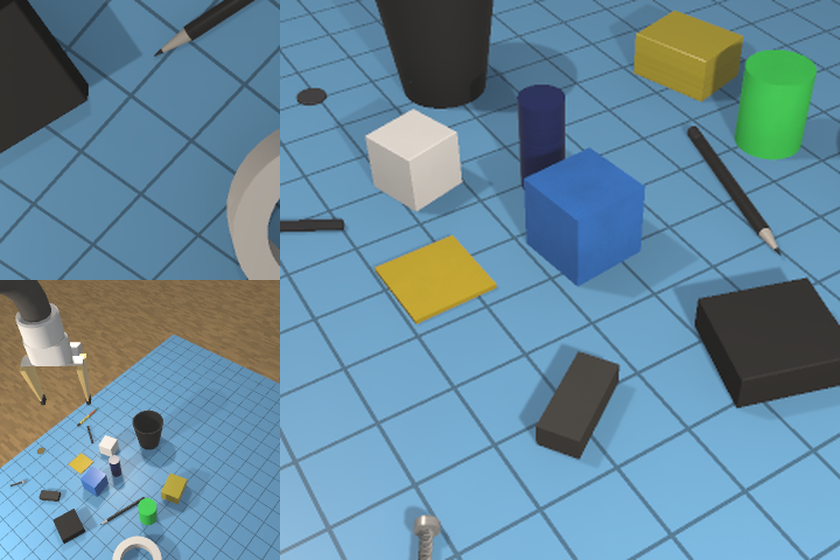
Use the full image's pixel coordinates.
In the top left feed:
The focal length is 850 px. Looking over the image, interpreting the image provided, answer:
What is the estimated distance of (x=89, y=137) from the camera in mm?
452

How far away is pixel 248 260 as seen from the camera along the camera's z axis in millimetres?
463

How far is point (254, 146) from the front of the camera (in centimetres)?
45.9

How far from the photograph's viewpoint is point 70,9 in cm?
41.9

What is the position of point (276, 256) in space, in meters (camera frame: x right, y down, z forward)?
(0.074, 0.063, 0.474)

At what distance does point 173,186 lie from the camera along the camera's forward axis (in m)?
0.468

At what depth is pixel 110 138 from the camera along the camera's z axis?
45.3 centimetres

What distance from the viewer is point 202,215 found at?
1.565 ft

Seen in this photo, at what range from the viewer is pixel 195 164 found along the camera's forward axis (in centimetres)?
46.2

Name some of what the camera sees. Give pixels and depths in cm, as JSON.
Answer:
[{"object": "box", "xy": [5, 73], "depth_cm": 41.0}]
